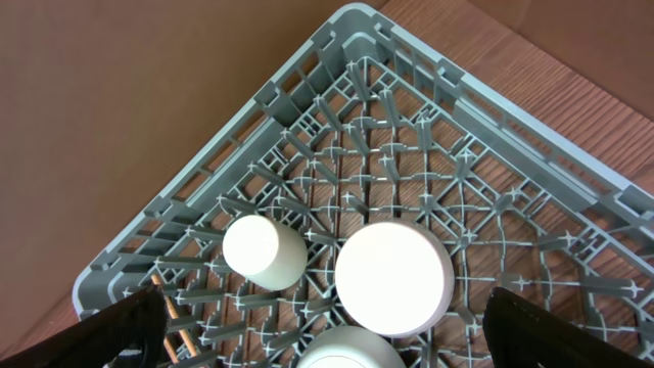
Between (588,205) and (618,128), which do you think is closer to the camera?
(588,205)

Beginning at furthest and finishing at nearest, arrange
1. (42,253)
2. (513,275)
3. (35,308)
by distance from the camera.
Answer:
1. (35,308)
2. (42,253)
3. (513,275)

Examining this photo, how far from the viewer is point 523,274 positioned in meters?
0.336

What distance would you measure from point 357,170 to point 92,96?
295 millimetres

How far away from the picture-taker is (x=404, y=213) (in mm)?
389

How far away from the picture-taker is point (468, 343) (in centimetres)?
33.2

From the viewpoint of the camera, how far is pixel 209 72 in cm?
39.4

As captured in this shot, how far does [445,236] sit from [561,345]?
0.315 meters

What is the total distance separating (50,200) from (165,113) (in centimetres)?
16.5

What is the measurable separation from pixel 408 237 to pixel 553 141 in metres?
0.144

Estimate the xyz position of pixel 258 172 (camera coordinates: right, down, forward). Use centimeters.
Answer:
(-8.4, -1.3, 42.2)

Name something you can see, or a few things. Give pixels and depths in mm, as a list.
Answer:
- rack (337, 112): 435 mm

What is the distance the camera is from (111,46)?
0.305m

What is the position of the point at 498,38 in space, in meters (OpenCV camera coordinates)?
(0.214, -0.177, 0.403)

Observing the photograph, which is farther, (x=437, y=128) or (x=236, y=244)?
(x=437, y=128)

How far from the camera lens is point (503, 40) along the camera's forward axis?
15.79 inches

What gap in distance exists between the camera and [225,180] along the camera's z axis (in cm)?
43.6

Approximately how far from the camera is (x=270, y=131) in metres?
0.424
